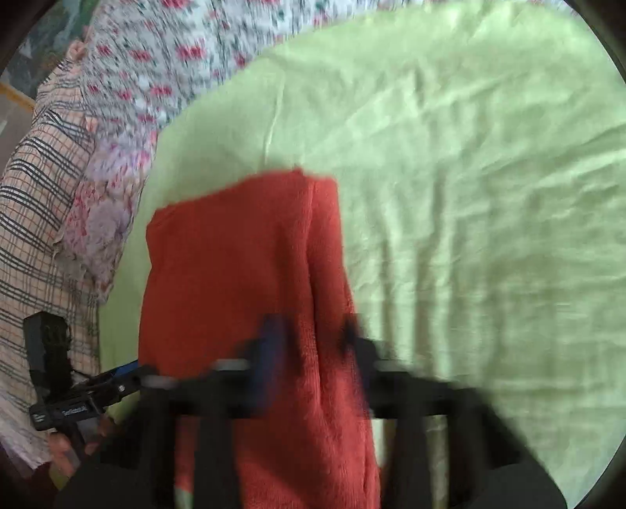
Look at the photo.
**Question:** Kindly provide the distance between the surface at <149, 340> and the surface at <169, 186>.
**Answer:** Just about 27.1cm.

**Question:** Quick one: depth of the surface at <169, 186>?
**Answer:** Close to 34.8cm.

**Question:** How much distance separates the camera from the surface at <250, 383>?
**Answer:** It's 7.4cm away.

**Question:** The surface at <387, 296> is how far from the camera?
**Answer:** About 14.1cm.

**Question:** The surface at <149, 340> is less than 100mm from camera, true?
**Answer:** Nope.

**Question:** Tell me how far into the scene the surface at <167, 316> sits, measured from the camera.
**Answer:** It's about 18.4cm away.

